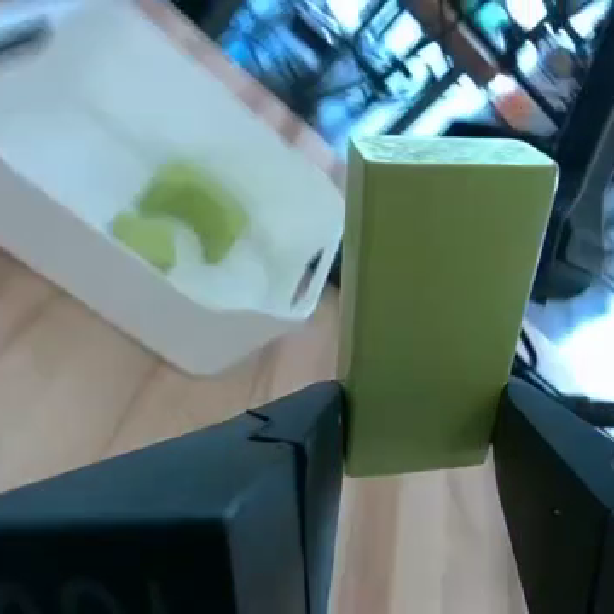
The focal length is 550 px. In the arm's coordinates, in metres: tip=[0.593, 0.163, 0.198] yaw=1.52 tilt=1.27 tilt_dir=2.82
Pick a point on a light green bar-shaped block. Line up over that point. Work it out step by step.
Light green bar-shaped block: pixel (440, 302)
Where the gripper would land: (414, 409)
Error right in the picture ≈ -0.016 m (measured parallel to the ground, though from here the point appears right of the landing spot)
Error up in the picture ≈ 0.000 m
Picture right, in the arm's axes = (cos(yaw), sin(yaw)) = (cos(1.52), sin(1.52)) = (0.051, 0.999)
Picture up, in the arm's axes = (-sin(yaw), cos(yaw)) = (-0.999, 0.051)
Move = error right · picture right + error up · picture up = -0.016 · (0.051, 0.999) + 0.000 · (-0.999, 0.051) = (-0.001, -0.016) m
New position = tip + move = (0.593, 0.163) + (-0.001, -0.016) = (0.592, 0.147) m
Distance to move = √((-0.001)² + (-0.016)²) = 0.016 m
Lined up already (within 0.02 m)? 0.016 < 0.02, so yes
